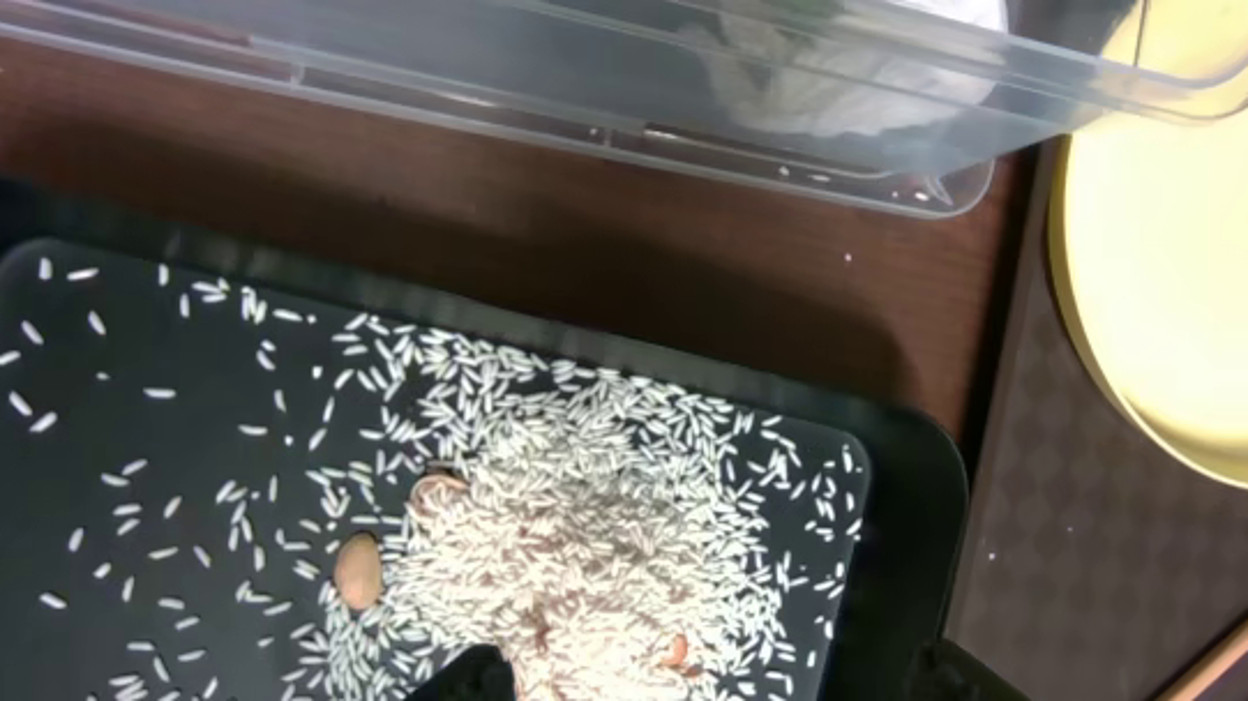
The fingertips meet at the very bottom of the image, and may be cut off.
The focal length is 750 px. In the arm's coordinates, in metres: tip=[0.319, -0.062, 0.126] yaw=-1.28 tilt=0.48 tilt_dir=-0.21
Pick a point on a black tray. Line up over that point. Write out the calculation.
Black tray: pixel (12, 215)
Going straight down, the gripper lands at: (593, 512)
Offset right in the image ≈ -0.139 m
Offset up in the image ≈ 0.076 m
Image right, in the arm's axes = (cos(yaw), sin(yaw)) = (cos(-1.28), sin(-1.28)) = (0.287, -0.958)
Image up, in the arm's axes = (-sin(yaw), cos(yaw)) = (0.958, 0.287)
Move = offset right × image right + offset up × image up = -0.139 × (0.287, -0.958) + 0.076 × (0.958, 0.287) = (0.033, 0.155) m
Target = tip + move = (0.319, -0.062) + (0.033, 0.155) = (0.352, 0.093) m
Distance to move = √(0.033² + 0.155²) = 0.158 m
Lined up to begin with (within 0.02 m)? 0.158 ≥ 0.02, so no
